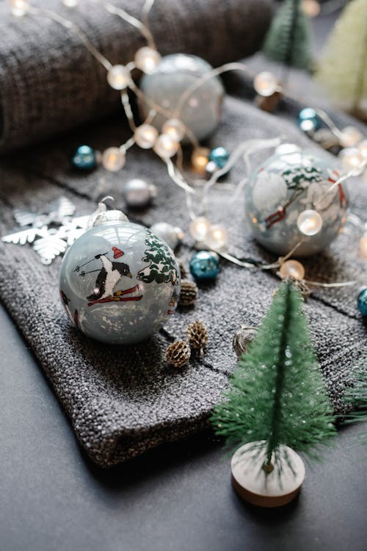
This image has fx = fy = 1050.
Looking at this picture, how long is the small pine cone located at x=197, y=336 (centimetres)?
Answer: 2 cm
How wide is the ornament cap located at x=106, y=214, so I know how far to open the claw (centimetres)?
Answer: 2 cm
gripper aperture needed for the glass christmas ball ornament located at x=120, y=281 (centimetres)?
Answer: 8 cm
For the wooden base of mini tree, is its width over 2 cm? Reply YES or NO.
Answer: YES
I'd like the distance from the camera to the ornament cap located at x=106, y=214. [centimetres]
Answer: 72 cm
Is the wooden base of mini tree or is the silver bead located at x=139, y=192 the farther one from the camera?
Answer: the silver bead
